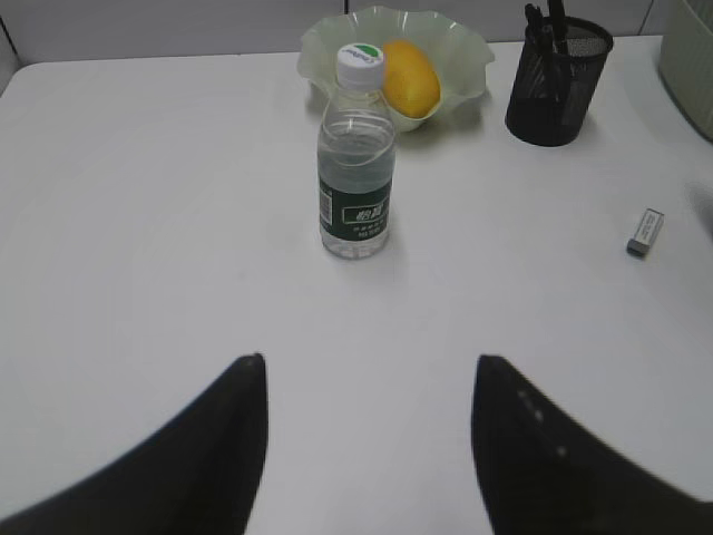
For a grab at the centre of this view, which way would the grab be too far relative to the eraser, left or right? left
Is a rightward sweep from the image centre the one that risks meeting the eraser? yes
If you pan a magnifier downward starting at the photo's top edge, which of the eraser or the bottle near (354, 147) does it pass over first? the bottle
